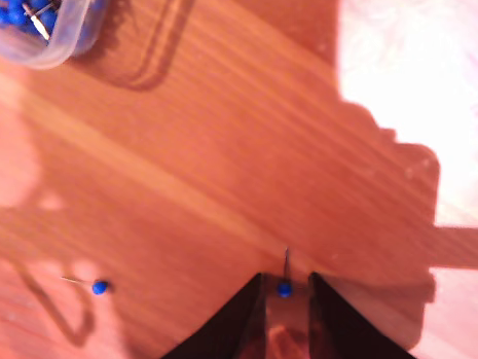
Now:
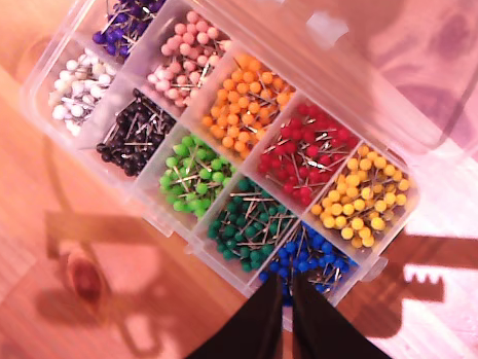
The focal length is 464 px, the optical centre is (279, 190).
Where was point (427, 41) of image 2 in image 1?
out of view
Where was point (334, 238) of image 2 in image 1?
out of view
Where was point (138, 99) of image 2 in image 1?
out of view
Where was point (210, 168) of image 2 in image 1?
out of view
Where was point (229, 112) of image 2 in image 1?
out of view
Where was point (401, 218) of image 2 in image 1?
out of view
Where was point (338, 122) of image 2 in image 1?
out of view
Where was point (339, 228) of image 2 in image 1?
out of view
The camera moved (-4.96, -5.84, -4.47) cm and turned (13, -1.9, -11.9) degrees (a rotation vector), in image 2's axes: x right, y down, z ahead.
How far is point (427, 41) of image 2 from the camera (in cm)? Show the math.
Match in image 1: out of view, so can't triangulate
Depth by eye: about 15.2 cm
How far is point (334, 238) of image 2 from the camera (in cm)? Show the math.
Match in image 1: out of view, so can't triangulate
Depth by eye: about 15.1 cm
